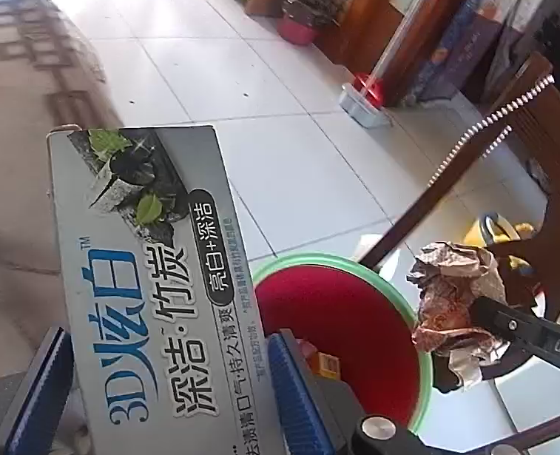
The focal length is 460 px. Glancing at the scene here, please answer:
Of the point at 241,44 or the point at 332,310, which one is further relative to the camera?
the point at 241,44

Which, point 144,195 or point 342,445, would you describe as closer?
point 342,445

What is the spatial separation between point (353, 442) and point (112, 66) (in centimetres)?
181.6

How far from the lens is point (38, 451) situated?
72mm

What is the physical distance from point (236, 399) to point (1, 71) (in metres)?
0.418

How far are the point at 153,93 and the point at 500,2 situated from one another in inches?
79.21

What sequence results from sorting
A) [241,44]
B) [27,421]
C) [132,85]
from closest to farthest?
1. [27,421]
2. [132,85]
3. [241,44]

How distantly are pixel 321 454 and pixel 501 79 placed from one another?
11.164 feet

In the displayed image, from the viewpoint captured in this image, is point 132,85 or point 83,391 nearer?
point 83,391

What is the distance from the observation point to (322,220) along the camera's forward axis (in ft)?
5.140

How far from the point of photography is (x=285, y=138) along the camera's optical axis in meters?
1.767

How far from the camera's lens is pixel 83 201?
0.099 meters

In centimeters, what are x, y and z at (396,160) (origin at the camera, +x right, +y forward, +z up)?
(54.5, 203.3, 29.8)

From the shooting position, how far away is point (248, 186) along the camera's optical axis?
151.3cm

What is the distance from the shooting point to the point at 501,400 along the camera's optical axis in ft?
4.756

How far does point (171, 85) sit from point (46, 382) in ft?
5.768

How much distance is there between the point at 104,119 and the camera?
38.2 centimetres

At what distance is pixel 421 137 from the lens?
2296mm

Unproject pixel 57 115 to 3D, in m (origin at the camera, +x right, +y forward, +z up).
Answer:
(-0.194, 0.361, 0.101)

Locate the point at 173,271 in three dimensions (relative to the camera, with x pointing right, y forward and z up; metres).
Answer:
(-0.025, 0.104, -0.010)

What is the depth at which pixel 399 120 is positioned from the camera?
2298 millimetres

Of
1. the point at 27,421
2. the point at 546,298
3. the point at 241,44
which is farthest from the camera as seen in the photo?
the point at 241,44

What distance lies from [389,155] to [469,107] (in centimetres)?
134.6
